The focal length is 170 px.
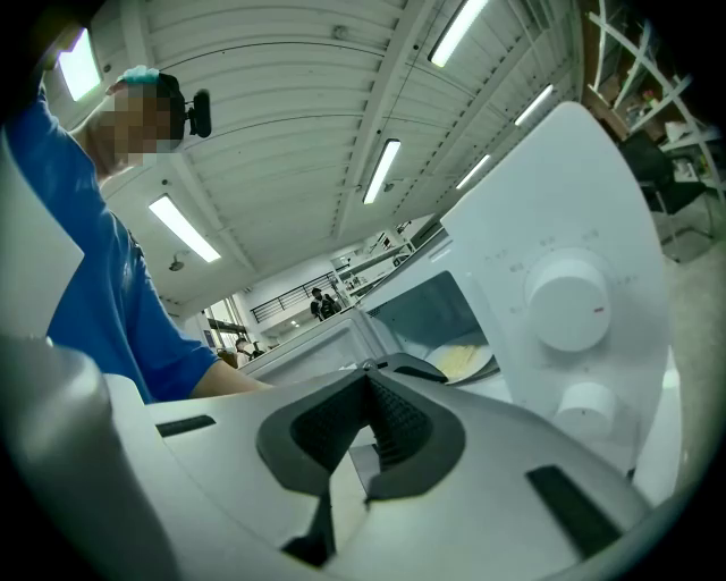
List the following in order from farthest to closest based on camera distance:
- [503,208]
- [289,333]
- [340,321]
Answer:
[289,333] → [340,321] → [503,208]

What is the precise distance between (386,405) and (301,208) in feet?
9.315

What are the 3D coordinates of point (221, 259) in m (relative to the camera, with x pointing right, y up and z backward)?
(-2.210, 0.436, -2.207)

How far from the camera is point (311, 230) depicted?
312.8cm

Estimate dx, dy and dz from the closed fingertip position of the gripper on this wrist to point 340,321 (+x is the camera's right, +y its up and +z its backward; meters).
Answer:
(-0.044, -0.025, -0.272)

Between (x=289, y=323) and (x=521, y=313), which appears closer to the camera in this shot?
(x=521, y=313)

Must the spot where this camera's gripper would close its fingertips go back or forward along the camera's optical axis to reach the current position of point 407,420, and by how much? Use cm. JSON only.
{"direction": "back", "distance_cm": 4.0}

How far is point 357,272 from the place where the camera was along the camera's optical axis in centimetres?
335.5

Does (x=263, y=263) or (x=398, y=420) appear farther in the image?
(x=263, y=263)

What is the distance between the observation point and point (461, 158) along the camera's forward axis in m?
2.842

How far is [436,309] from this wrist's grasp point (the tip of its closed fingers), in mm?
421

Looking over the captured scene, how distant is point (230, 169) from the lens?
4.088 feet

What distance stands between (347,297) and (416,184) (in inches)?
108.17

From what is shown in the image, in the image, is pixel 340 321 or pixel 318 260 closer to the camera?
pixel 340 321

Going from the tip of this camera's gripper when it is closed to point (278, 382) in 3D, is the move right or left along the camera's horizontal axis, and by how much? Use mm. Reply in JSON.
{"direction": "left", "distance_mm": 175}

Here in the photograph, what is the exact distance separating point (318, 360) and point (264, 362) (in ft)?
0.374

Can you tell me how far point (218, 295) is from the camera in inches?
105.51

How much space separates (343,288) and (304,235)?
1.289 m

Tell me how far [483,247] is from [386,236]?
12.859 ft

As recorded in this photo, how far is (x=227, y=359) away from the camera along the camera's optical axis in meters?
2.897

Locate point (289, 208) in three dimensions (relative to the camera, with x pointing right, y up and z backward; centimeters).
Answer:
(-108.5, 116.7, -228.2)

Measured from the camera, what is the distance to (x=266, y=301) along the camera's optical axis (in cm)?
365.8

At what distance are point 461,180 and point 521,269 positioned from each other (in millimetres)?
4841

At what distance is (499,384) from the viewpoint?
0.166m

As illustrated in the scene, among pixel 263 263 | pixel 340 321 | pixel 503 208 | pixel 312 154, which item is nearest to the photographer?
pixel 503 208

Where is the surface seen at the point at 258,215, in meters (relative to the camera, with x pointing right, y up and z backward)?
(-1.447, 0.994, -2.035)

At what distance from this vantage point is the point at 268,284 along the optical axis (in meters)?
3.730
